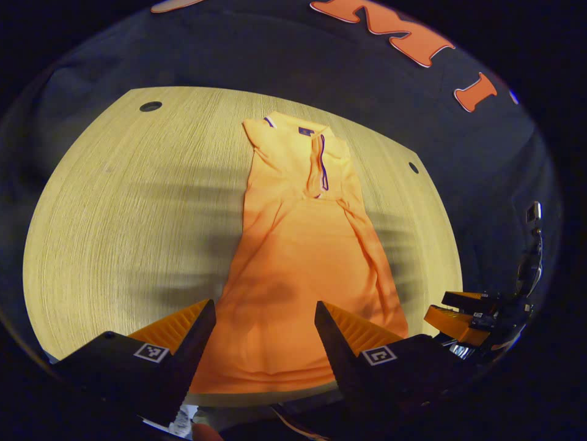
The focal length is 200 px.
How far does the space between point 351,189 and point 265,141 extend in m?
0.205

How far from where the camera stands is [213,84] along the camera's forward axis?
1.317 ft

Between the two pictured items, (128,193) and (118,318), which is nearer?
(118,318)

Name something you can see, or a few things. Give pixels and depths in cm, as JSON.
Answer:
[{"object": "desk", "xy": [120, 202], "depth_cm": 21.0}, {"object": "shirt", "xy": [298, 257], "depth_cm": 27.9}]

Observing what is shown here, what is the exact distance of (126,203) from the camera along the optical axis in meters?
0.214

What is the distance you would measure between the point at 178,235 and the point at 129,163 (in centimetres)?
18.8

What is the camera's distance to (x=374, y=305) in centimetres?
28.6

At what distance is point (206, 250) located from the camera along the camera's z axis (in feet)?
0.792

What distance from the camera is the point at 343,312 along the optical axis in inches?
5.06

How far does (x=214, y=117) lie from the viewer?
0.359 metres

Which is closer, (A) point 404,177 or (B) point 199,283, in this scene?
(B) point 199,283

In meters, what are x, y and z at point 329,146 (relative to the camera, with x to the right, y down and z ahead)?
(0.087, -0.194, 0.419)

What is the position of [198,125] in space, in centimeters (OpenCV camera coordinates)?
(-19.2, -23.2, 33.2)

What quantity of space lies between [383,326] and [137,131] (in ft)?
2.083

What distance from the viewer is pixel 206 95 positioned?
39.1cm

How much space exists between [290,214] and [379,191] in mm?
261

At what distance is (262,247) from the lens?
26.8 centimetres
